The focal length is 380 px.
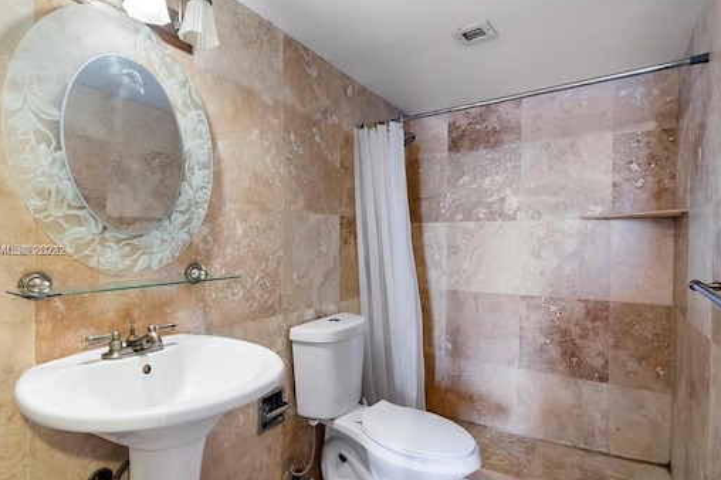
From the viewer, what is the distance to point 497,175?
2.40m

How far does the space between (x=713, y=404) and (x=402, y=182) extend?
4.88ft

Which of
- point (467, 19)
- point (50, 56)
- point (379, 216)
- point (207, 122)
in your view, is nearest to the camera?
point (50, 56)

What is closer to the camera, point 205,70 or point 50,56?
point 50,56

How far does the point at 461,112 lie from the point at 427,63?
2.02 feet

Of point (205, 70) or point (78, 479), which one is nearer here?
point (78, 479)

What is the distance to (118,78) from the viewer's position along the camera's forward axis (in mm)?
1095

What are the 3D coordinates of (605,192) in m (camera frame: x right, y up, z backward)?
(1.30, 0.25, -2.15)

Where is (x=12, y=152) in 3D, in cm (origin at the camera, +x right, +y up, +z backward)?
(-83, 21, -87)

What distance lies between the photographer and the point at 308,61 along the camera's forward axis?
72.7 inches

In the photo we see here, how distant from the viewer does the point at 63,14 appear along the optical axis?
3.20 feet

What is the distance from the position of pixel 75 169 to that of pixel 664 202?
2.52 m

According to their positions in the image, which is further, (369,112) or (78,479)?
(369,112)

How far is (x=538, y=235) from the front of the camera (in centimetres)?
229

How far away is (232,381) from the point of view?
1057 millimetres

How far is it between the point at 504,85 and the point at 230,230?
1.78 m

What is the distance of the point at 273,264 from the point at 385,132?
97cm

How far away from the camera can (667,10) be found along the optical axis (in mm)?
1587

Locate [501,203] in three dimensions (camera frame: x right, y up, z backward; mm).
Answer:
(846, 216, -2386)

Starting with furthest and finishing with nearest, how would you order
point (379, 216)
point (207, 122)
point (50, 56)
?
point (379, 216) → point (207, 122) → point (50, 56)

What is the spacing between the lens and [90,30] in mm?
1033

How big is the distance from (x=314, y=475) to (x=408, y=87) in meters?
2.15

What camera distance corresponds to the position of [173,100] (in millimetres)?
1234
